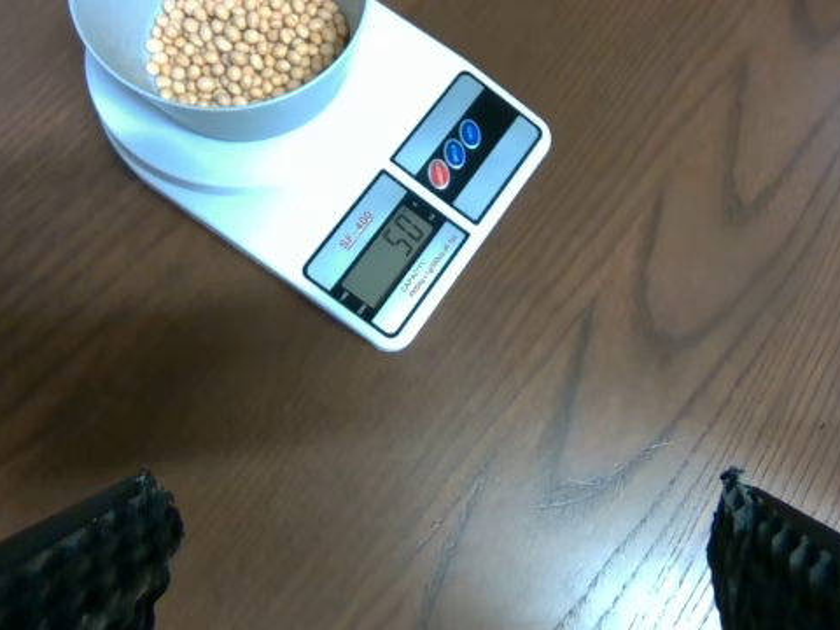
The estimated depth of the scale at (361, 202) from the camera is 28 cm.
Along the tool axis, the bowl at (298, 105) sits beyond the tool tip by 18 cm.
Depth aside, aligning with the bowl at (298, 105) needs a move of 6 cm left and 5 cm up.
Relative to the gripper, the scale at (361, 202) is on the left.
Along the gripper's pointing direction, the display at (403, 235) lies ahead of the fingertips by 20 cm.
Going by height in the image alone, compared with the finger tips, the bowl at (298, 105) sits higher.
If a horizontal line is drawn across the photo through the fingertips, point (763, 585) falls below it.
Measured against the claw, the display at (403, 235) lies left.
